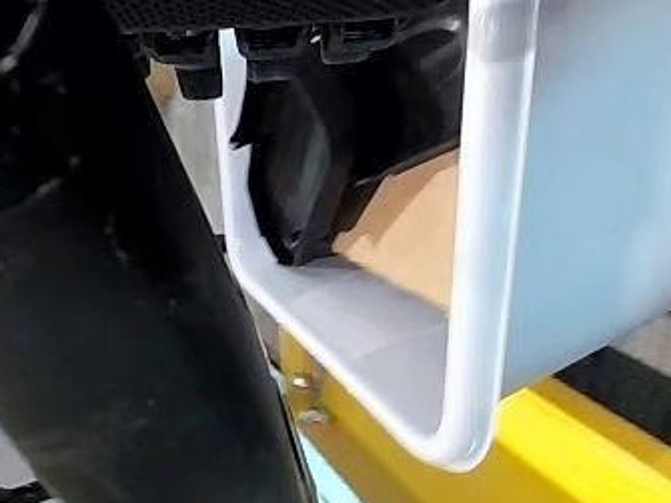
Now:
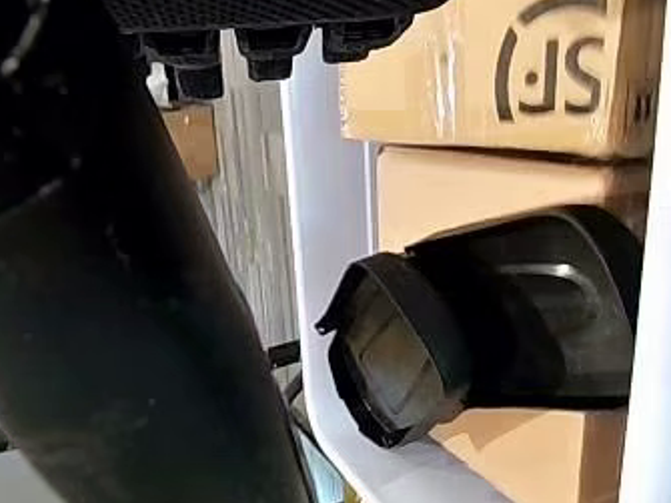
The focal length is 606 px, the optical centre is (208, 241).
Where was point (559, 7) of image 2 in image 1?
out of view
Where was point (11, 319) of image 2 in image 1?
on the gripper
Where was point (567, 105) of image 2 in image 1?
out of view
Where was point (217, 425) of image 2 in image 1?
on the gripper
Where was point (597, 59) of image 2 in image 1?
out of view
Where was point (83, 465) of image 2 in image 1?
on the gripper
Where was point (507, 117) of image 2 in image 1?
out of view
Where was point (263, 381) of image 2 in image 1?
on the gripper
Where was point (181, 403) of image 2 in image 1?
on the gripper
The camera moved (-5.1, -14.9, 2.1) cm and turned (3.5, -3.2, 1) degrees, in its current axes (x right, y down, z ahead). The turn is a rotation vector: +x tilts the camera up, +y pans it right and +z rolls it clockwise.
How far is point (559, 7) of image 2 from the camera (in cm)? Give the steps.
Match in image 1: out of view, so can't triangulate
Estimated depth ~ 32.9 cm
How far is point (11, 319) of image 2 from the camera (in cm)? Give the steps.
Match in image 1: it moves with the camera, so can't triangulate
Estimated depth ~ 6.1 cm
